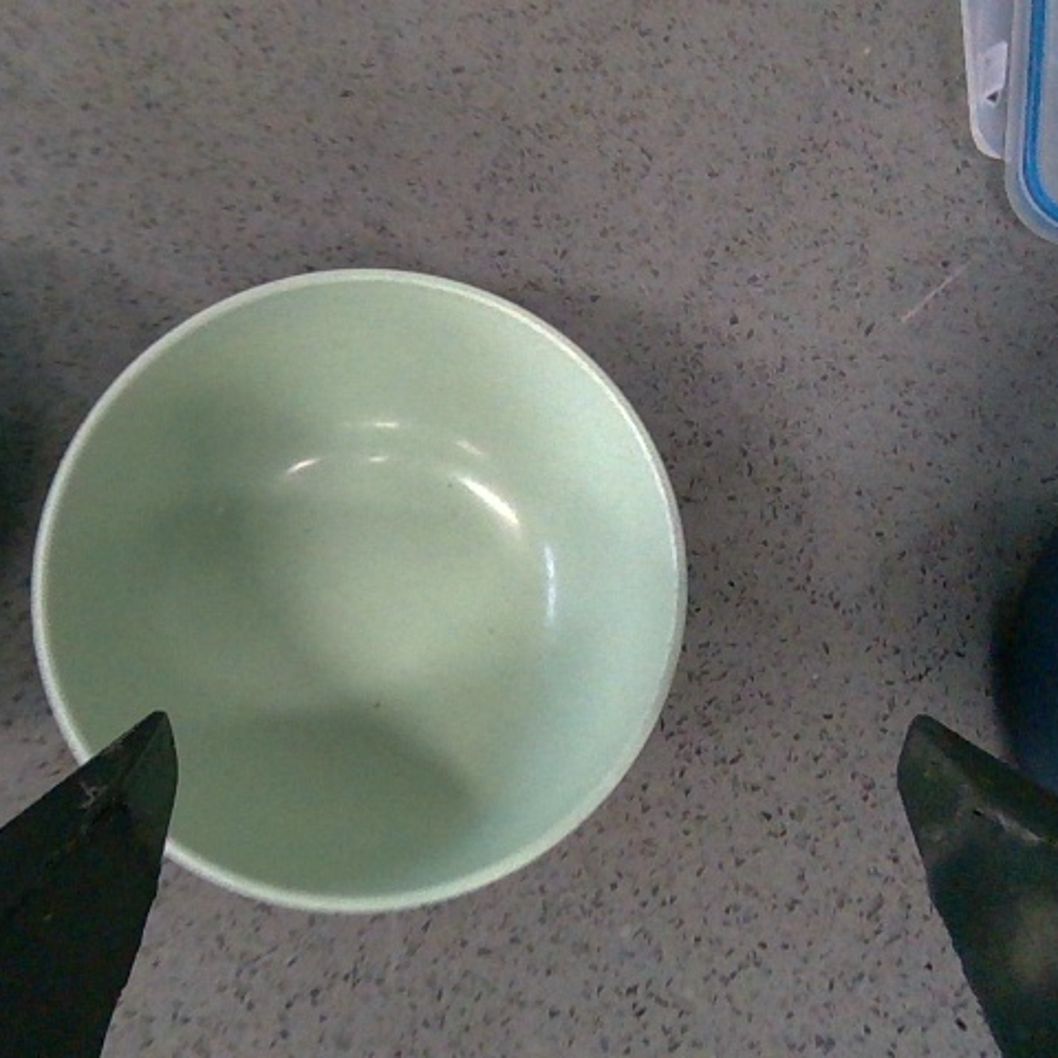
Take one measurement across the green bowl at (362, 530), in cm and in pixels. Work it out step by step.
Actual size ≈ 12.8 cm
Edges: (145, 356), (579, 821)
Size in pixels = √((579 - 145)² + (821 - 356)²) = 636 px
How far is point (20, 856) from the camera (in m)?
0.074
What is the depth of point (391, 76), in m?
0.264
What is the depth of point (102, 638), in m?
0.186
